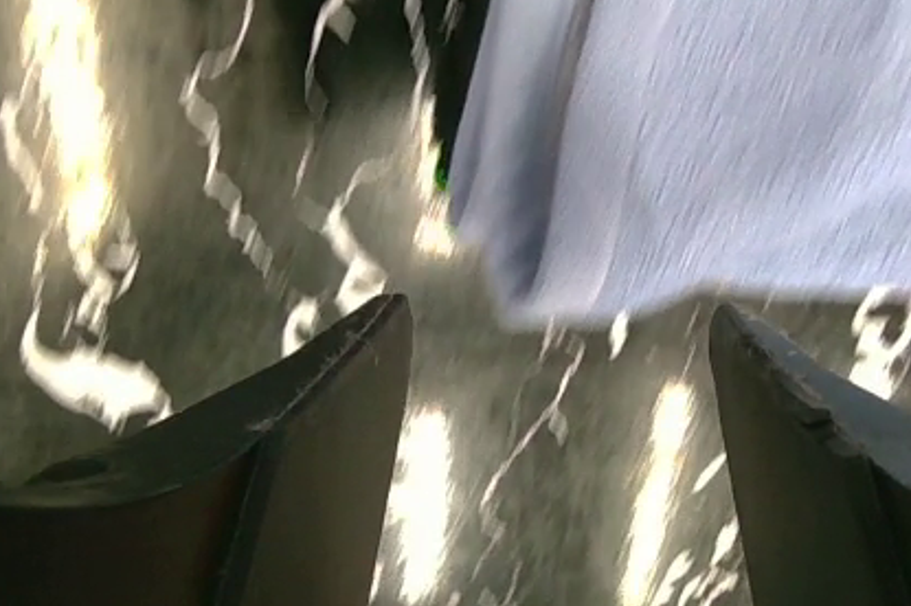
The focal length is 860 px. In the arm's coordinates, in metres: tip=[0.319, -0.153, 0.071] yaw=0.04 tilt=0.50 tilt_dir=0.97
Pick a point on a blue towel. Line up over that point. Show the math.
Blue towel: pixel (859, 16)
Where the gripper would land: (527, 267)
Gap right in the image ~ 0.077 m
Gap up in the image ~ 0.042 m
Image right, in the arm's axes = (cos(yaw), sin(yaw)) = (cos(0.04), sin(0.04)) = (0.999, 0.040)
Image up, in the arm's axes = (-sin(yaw), cos(yaw)) = (-0.040, 0.999)
Move = gap right * image right + gap up * image up = 0.077 * (0.999, 0.040) + 0.042 * (-0.040, 0.999) = (0.075, 0.045) m
New position = tip + move = (0.319, -0.153) + (0.075, 0.045) = (0.394, -0.108) m
Length of the move = sqrt(0.075**2 + 0.045**2) = 0.087 m
Lined up before the move (within 0.02 m)? 0.087 >= 0.02, so no
